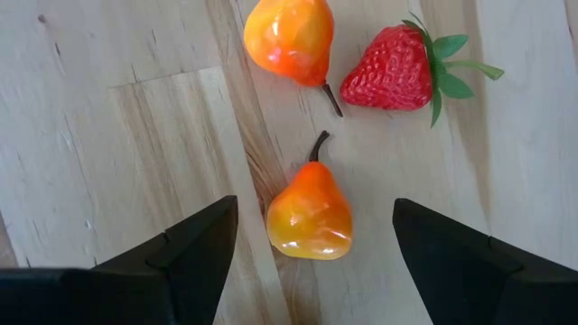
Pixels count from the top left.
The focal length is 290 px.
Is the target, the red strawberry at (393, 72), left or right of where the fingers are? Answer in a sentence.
Relative to the gripper, the red strawberry at (393, 72) is on the right.
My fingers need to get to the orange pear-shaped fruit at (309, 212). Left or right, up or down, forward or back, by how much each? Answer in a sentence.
Reaching the orange pear-shaped fruit at (309, 212) means the fingers travel 0.4 cm to the left, 0.8 cm up and 1.1 cm back.
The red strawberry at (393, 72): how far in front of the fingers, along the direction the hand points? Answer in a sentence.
The along-axis distance from the fingertips to the red strawberry at (393, 72) works out to 1.1 cm.
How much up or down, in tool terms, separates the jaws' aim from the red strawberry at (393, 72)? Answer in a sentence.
In the tool frame, the up-or-down offset from the tool line to the red strawberry at (393, 72) is 5.1 cm up.
